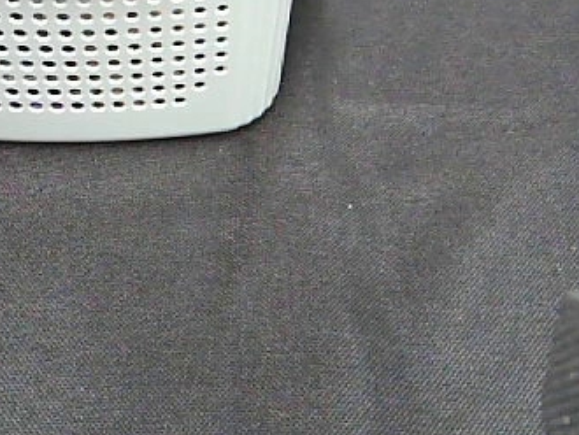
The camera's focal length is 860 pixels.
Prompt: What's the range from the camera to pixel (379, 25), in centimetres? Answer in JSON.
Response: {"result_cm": 52.4}

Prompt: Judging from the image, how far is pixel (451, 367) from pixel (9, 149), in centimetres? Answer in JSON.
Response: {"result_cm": 24.7}

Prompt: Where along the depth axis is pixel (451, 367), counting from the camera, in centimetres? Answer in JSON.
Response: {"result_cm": 39.9}

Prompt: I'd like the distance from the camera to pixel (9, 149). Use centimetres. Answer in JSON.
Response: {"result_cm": 45.1}

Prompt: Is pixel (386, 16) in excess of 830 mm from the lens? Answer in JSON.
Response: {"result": false}

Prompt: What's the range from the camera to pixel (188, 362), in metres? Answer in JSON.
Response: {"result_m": 0.391}

